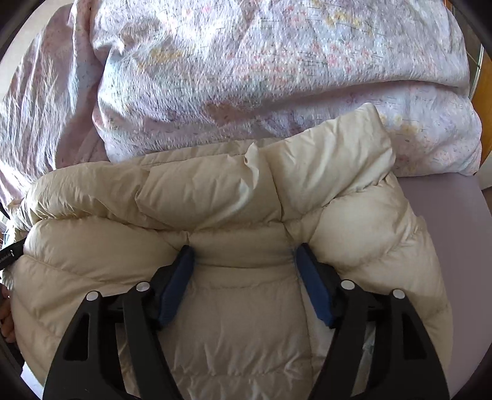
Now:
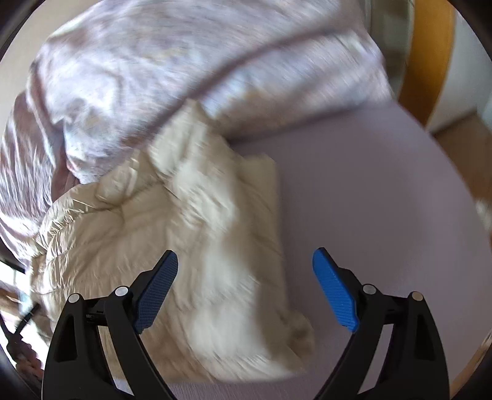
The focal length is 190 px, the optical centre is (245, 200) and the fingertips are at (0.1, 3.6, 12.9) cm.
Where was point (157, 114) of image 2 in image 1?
[294, 88]
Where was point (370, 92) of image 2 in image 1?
[470, 164]
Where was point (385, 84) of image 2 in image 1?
[479, 160]
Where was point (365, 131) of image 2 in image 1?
[457, 199]
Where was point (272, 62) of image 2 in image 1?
[428, 98]
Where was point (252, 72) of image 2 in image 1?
[410, 99]
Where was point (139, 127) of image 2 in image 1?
[252, 94]
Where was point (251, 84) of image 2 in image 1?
[406, 111]
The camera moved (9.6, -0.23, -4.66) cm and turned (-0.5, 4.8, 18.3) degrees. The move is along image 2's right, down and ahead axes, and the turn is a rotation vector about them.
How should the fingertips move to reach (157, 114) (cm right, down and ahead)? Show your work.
Same point in image 1: (294, 88)
Lens distortion: too large to triangulate
Depth ≈ 17.8 cm
Right of the camera ≈ -9.7 cm
Down from the camera ≈ -9.5 cm
From the fingertips = (right, down, depth) − fingertips = (-9.7, -9.5, 17.8) − (0.1, 3.6, 12.9) = (-9.8, -13.1, 4.9) cm
If I closed now, would that point be between the fingertips? no
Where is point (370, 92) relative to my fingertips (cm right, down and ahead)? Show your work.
Same point in image 1: (470, 164)
Lens distortion: too large to triangulate
Depth ≈ 17.0 cm
Right of the camera ≈ 15.8 cm
Down from the camera ≈ -13.6 cm
From the fingertips = (right, down, depth) − fingertips = (15.8, -13.6, 17.0) − (0.1, 3.6, 12.9) = (15.7, -17.2, 4.1) cm
If I closed now, would that point be between the fingertips? no
